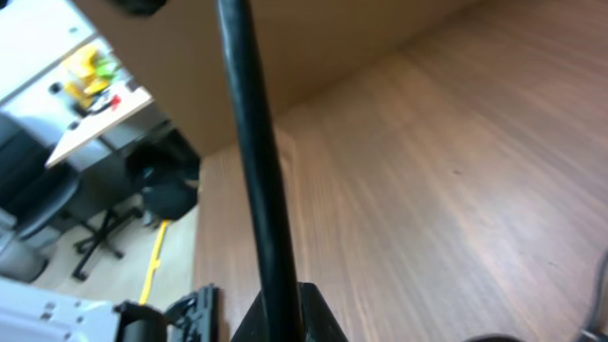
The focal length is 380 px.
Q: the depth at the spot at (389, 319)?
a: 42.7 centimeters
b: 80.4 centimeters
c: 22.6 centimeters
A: a
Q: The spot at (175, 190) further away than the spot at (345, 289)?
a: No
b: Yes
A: b
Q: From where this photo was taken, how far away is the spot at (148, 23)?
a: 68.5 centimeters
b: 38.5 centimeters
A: a
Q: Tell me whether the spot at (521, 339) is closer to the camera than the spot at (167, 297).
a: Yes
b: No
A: a
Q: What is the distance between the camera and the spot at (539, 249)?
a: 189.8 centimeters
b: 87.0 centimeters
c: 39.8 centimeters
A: c
